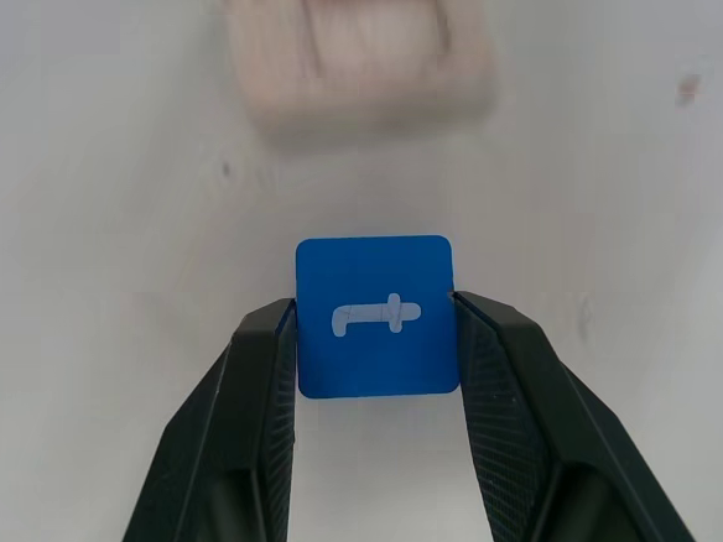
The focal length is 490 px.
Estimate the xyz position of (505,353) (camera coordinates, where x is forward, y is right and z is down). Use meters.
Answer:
(0.071, 0.021, 0.012)

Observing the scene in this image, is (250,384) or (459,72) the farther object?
(459,72)

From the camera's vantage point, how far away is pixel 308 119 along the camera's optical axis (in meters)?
0.12

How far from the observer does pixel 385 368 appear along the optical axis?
9.4cm

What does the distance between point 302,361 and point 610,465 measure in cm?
5.5

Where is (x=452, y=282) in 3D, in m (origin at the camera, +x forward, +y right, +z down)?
(0.097, 0.018, 0.002)

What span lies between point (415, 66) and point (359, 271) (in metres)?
0.05

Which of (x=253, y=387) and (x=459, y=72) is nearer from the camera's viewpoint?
(x=253, y=387)

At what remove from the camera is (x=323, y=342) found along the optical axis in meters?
0.09

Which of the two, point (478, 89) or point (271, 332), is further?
point (478, 89)

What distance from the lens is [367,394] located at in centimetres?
9.4

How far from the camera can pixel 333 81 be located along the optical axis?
113mm

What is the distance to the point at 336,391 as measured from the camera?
0.09m

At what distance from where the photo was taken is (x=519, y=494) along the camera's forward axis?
0.07 m

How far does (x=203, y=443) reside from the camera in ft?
0.20

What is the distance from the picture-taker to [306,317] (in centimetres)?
9.5

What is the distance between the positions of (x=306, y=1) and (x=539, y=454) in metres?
0.11

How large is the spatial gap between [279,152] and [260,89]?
15 mm

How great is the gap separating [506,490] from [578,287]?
0.07 metres

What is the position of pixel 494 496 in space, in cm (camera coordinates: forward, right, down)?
(7.4, 2.0, 3.4)
